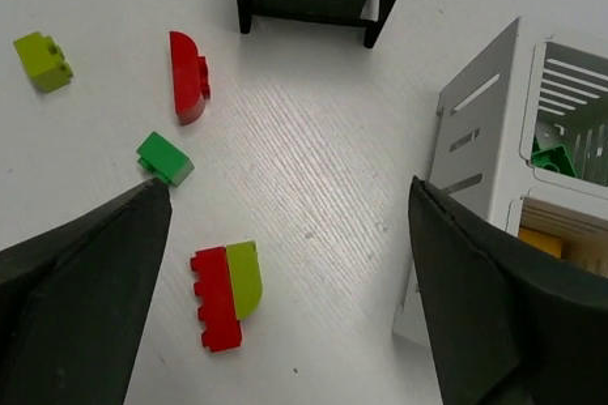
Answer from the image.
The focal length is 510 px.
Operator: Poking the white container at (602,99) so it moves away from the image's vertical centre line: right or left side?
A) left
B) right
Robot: A
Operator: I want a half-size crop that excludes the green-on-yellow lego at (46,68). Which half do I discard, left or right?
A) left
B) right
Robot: A
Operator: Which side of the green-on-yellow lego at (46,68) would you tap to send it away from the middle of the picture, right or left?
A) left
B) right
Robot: B
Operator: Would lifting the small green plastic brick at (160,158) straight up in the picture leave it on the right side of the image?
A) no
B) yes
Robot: A
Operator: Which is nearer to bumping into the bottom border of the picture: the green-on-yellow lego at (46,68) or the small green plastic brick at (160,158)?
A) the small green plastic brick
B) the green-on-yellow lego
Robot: A
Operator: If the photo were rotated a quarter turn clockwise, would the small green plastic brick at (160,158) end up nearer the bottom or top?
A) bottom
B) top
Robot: B
